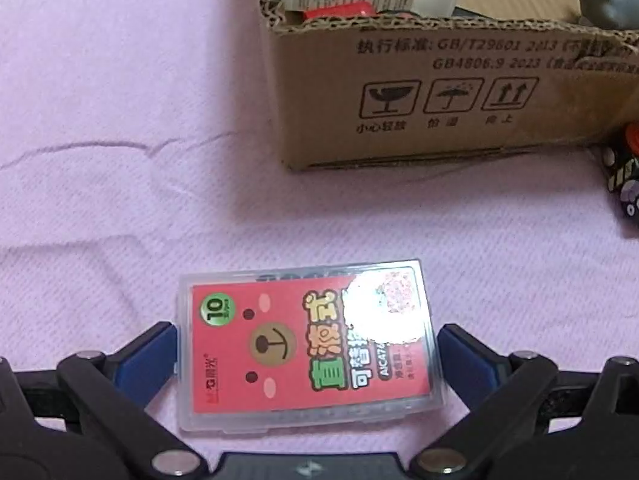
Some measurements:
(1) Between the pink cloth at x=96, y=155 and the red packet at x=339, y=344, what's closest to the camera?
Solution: The red packet is nearer the lens.
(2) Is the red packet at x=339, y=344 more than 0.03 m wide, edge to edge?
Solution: Yes.
